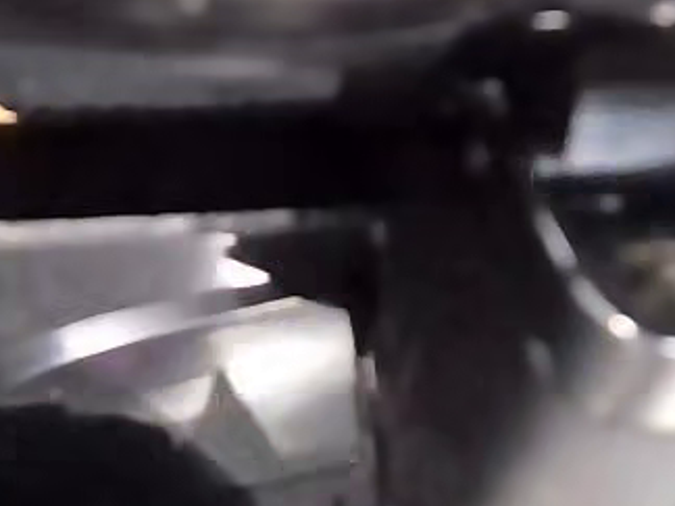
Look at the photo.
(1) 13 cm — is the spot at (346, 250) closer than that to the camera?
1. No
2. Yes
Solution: 2
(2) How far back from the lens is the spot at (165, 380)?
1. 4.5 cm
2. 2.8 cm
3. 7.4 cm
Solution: 3
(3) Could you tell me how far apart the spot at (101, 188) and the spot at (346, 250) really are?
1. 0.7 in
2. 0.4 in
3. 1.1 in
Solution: 3
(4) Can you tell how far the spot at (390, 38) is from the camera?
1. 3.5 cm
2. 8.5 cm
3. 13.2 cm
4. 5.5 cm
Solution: 4
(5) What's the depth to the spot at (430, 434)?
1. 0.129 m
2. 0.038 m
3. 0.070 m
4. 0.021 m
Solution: 3
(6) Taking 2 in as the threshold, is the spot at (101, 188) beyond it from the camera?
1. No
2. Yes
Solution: 2
